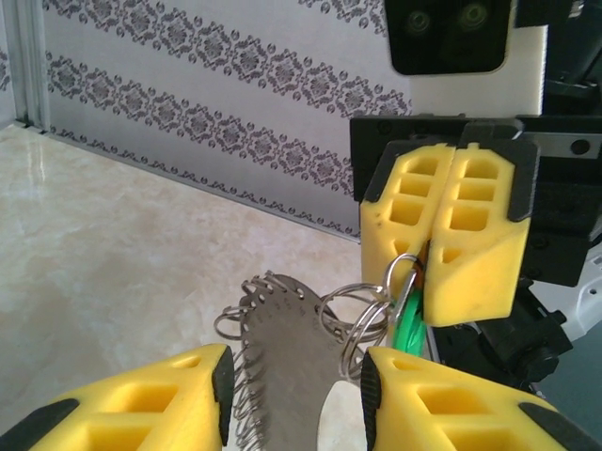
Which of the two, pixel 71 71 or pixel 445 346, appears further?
pixel 71 71

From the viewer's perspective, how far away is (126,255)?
458 mm

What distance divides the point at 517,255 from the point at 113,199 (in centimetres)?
54.1

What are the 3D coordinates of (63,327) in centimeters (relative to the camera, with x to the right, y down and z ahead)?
(-22.7, 9.7, 36.0)

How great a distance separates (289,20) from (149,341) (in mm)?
481

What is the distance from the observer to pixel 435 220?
0.115 m

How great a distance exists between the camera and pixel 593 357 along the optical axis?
0.594 meters

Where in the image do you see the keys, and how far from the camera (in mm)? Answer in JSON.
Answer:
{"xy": [410, 329], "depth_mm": 106}

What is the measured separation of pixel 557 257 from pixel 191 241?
0.442 metres

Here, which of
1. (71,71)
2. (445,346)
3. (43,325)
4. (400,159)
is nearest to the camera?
(400,159)

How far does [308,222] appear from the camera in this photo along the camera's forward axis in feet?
2.378

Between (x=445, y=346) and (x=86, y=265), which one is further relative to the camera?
(x=445, y=346)

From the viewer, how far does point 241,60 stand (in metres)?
0.588

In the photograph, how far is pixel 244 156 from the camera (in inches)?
26.67

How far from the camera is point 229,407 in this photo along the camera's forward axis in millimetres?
93

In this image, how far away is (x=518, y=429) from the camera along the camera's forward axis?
0.187ft

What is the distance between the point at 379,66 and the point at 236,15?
0.230 meters

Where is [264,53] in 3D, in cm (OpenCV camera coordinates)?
(-4.7, -27.5, 57.7)
